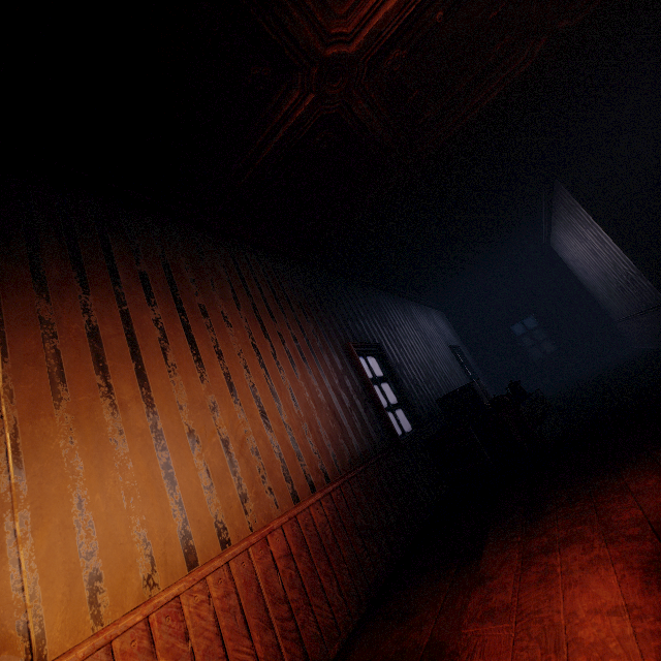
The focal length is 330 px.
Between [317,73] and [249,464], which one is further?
[317,73]

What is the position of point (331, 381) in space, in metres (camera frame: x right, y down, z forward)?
(0.01, 0.59, 3.84)

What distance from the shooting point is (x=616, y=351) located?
945cm

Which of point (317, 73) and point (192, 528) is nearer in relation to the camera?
point (192, 528)

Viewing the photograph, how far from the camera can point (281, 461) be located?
2645 mm

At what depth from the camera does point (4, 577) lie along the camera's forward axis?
1291 mm

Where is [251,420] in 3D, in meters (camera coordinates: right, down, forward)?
(-0.63, 0.72, 2.64)

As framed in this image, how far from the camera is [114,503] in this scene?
1680 mm

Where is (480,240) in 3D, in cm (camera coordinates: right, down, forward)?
(366, -220, 804)

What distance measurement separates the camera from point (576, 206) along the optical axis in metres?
6.21

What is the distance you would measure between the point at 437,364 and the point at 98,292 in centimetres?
688

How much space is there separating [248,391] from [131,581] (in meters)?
1.41

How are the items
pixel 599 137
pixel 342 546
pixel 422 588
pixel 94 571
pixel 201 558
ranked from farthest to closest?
pixel 599 137
pixel 342 546
pixel 422 588
pixel 201 558
pixel 94 571

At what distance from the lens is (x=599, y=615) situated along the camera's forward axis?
1432 millimetres

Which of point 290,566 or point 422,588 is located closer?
point 290,566

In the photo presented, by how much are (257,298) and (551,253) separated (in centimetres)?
1051

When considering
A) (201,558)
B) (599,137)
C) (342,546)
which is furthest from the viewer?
(599,137)

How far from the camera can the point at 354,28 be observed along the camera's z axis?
2.70 meters

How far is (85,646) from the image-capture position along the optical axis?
133 centimetres

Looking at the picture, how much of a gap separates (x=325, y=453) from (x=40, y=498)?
6.81 feet

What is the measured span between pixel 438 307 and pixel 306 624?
412 inches

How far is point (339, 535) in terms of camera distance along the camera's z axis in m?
2.62

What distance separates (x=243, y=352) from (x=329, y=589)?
191 centimetres
